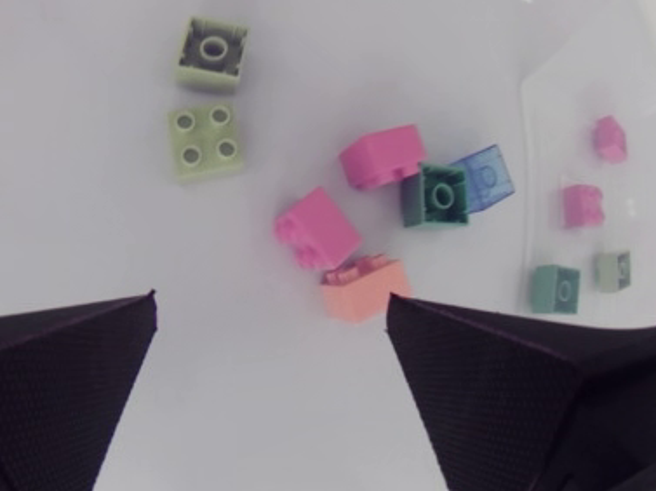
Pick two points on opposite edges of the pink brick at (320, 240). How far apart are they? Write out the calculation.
True span ≈ 3.2 cm
Opposite edges: (294, 206), (340, 265)
Apparent span = sqrt((340 - 294)^2 + (265 - 206)^2) = 75 px
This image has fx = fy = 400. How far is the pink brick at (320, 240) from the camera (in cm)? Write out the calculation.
Depth = focal length * true span / apparent span = 400 * 3.2 / 75 = 17.1 cm
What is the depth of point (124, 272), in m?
0.176
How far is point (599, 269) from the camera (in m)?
0.245
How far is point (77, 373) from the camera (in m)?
0.063
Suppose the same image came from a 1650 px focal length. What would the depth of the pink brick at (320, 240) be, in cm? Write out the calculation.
Depth = focal length * true span / apparent span = 1650 * 3.2 / 75 = 70.4 cm
